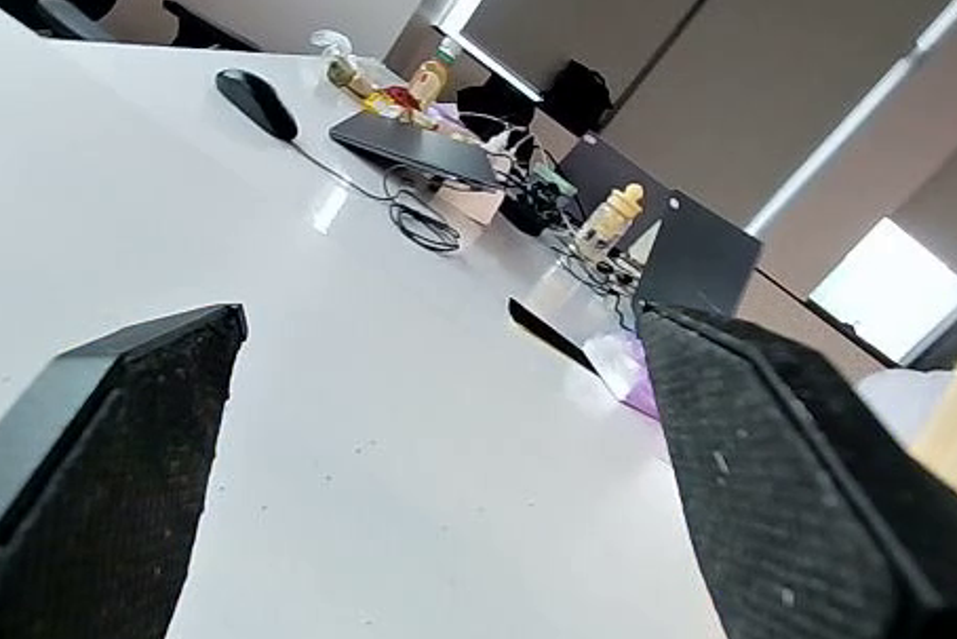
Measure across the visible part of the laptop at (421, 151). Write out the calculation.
Real span ≈ 23.3 cm
Opposite edges: (335, 126), (493, 172)
Apparent span = √((493 − 335)² + (172 − 126)²) = 165 px
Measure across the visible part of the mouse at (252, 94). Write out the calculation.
Real span ≈ 9.6 cm
Opposite edges: (224, 70), (296, 132)
Apparent span = √((296 − 224)² + (132 − 70)²) = 95 px
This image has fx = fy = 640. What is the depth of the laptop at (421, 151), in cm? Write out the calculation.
Depth = focal length × real span / apparent span = 640 × 23.3 / 165 = 90.4 cm
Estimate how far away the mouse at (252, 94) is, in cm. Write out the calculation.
Depth = focal length × real span / apparent span = 640 × 9.6 / 95 = 64.7 cm
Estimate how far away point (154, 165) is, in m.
0.44
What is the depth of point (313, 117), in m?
0.85
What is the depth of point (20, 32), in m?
0.47
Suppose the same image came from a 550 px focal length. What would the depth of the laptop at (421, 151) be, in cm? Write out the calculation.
Depth = focal length × real span / apparent span = 550 × 23.3 / 165 = 77.7 cm
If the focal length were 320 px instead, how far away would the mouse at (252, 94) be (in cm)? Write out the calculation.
Depth = focal length × real span / apparent span = 320 × 9.6 / 95 = 32.3 cm
